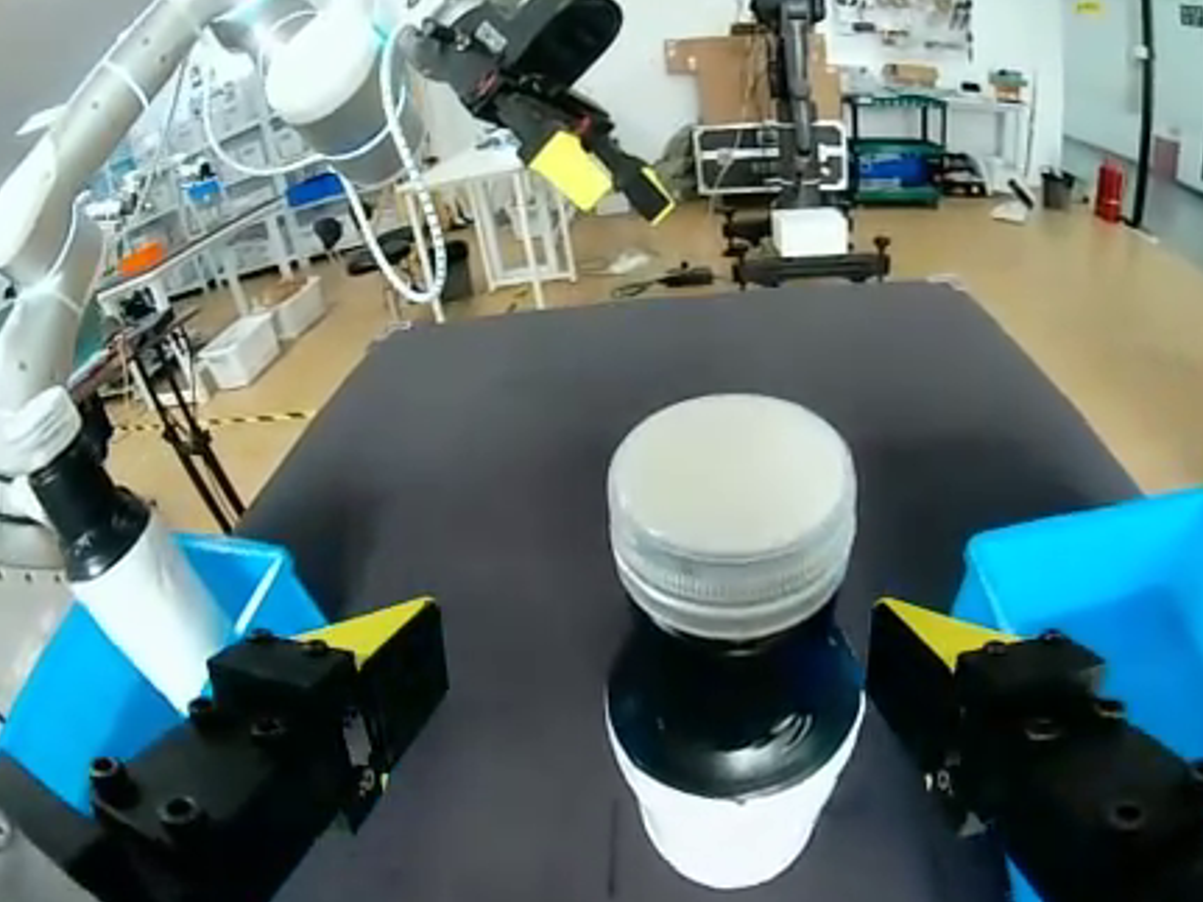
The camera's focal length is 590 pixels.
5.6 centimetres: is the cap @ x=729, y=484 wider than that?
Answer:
no
